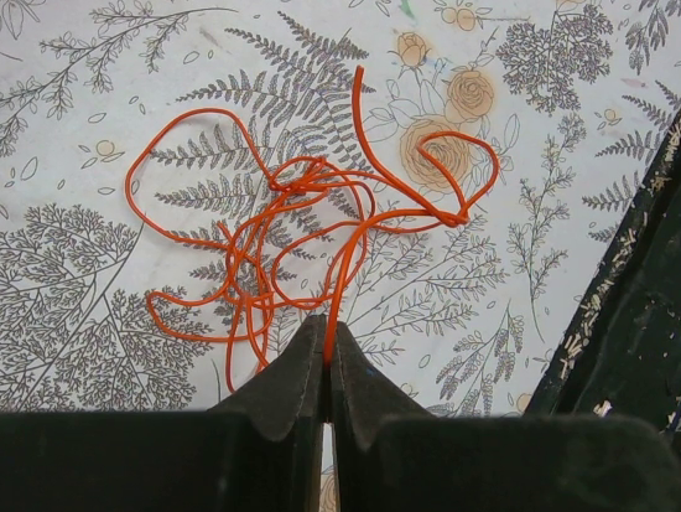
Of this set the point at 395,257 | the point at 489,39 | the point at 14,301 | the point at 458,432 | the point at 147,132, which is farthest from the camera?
the point at 489,39

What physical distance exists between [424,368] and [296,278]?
78 mm

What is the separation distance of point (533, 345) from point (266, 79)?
0.192 m

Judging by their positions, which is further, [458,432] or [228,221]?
[228,221]

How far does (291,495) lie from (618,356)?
0.905 feet

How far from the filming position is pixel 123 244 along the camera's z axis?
0.212 m

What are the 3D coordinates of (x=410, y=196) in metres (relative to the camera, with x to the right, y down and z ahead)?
(0.035, -0.030, 0.246)

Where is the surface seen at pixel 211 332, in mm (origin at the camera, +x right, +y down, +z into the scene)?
(-58, 35, 217)

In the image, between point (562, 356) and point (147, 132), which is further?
point (562, 356)

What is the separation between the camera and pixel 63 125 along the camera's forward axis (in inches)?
8.34

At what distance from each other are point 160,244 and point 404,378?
0.131m

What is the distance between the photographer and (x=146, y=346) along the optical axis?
210 millimetres

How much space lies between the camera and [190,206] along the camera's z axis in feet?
0.727

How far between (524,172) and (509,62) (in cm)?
6.3

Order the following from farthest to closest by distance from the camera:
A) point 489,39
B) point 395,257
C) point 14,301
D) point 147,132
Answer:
point 489,39 → point 395,257 → point 147,132 → point 14,301

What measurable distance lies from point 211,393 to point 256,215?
0.084 m

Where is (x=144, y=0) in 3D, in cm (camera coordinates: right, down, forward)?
(-9.2, -11.9, 22.7)

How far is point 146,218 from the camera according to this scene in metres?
0.215

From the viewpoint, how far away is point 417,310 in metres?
0.243

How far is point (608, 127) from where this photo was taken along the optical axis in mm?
286

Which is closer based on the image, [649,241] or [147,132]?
[147,132]

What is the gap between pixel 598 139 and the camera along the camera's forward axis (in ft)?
0.930

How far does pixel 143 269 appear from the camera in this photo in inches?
8.38
